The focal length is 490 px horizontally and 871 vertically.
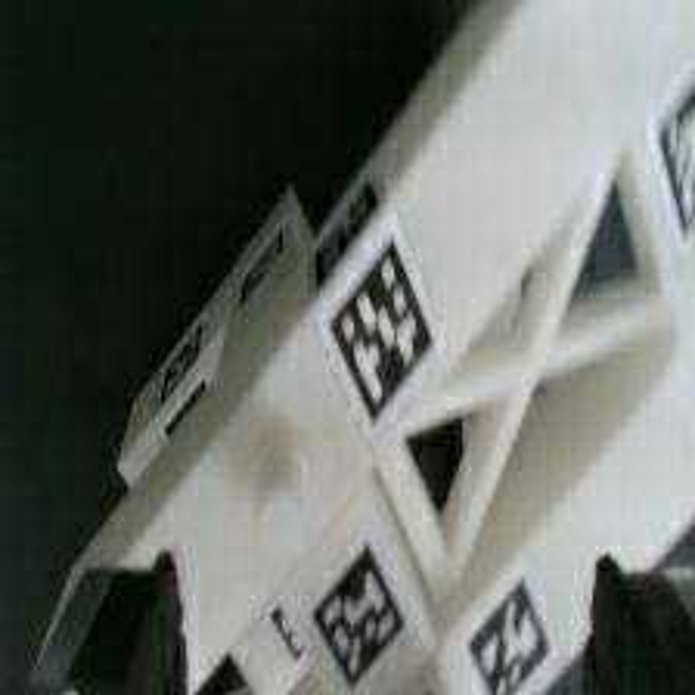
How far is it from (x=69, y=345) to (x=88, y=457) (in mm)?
31

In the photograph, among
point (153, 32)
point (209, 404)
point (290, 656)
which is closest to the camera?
point (209, 404)

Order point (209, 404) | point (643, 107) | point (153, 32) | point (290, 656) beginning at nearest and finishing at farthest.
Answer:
point (643, 107)
point (209, 404)
point (153, 32)
point (290, 656)

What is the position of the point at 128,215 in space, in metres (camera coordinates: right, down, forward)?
(-0.094, -0.030, 0.207)

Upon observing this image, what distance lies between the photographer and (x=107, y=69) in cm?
19.5

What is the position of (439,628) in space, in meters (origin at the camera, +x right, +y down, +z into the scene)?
(0.026, 0.048, 0.146)

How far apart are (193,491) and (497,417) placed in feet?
0.28

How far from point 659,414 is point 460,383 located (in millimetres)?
56

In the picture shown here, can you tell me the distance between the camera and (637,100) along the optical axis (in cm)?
11.7

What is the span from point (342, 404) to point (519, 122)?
0.187ft

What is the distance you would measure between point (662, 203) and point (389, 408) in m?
0.08

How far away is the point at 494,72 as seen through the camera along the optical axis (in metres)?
0.11

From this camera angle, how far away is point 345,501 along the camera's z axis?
0.13 m

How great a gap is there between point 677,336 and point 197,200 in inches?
6.93

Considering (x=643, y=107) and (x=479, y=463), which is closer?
(x=643, y=107)

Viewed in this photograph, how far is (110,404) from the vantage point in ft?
0.73

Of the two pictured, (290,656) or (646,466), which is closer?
(646,466)

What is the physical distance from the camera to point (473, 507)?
0.478 feet

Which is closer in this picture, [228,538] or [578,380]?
[228,538]

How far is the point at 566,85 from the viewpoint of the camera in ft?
0.38

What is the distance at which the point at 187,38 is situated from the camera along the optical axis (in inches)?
7.73

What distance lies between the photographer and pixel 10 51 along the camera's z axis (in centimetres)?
19.0

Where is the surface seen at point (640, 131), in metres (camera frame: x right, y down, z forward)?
(0.070, -0.029, 0.119)
